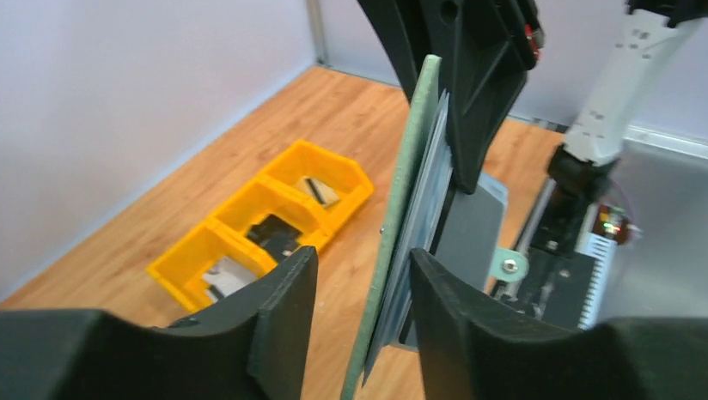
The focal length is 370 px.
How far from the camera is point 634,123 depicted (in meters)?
0.769

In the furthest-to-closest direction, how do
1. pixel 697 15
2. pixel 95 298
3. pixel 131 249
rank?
pixel 131 249
pixel 95 298
pixel 697 15

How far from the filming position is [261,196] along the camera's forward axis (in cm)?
69.5

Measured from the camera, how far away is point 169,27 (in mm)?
744

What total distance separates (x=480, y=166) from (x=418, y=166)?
0.060m

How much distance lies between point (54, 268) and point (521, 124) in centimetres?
98.7

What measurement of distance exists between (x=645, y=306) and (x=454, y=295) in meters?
0.598

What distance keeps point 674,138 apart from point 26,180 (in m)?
1.208

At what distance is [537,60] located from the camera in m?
0.194

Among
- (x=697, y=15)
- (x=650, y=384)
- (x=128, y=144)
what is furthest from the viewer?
(x=128, y=144)

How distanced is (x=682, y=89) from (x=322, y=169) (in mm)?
700

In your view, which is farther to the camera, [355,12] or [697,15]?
[355,12]

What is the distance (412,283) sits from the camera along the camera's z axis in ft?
0.326

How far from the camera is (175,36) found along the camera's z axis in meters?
0.761

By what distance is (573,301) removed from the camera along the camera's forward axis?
534mm

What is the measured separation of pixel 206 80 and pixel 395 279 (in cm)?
85.7

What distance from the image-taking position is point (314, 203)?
622mm

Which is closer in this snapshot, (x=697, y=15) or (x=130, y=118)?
(x=697, y=15)

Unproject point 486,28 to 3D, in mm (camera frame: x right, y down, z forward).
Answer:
(65, -84, 181)

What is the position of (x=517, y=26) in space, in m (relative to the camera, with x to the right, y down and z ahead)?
(0.081, -0.086, 0.182)

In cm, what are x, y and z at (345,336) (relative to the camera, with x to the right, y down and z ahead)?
(-1.2, 20.1, 54.4)

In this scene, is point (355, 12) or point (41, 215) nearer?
point (41, 215)

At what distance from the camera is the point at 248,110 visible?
0.972 meters
